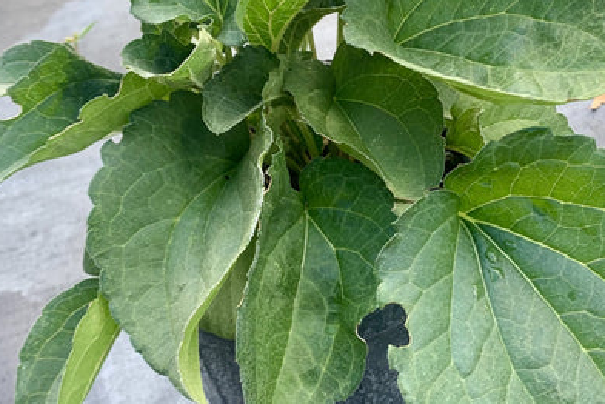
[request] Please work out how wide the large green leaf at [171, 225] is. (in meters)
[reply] roughly 0.09 m
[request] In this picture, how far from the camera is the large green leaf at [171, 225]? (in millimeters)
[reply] The large green leaf at [171, 225] sits about 680 mm away.
